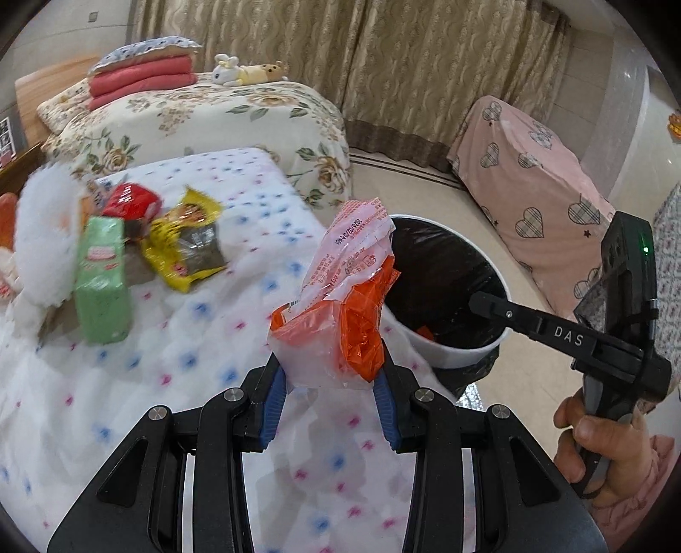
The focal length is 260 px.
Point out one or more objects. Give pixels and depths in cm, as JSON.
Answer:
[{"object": "orange-white wrapper", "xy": [336, 306], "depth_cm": 9.6}]

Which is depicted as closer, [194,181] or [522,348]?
[194,181]

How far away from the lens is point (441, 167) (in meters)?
1.958

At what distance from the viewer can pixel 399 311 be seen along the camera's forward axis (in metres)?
0.395

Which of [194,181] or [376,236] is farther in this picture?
[194,181]

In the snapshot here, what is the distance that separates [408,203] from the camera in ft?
4.651

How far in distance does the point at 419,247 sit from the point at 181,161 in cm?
37.6

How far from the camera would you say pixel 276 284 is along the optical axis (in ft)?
0.640

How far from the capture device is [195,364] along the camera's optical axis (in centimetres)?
14.0

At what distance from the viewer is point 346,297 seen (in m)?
0.100

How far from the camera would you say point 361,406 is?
141 millimetres

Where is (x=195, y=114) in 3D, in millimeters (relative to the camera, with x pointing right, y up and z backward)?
(-459, 577, -697)

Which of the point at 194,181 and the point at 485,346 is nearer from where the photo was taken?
the point at 485,346

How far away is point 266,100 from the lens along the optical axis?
74.4 cm

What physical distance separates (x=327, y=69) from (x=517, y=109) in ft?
4.829

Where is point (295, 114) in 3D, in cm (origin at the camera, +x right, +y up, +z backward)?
(-10.6, 55.0, -74.4)

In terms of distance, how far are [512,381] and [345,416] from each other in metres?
0.971

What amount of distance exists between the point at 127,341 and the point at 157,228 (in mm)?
83
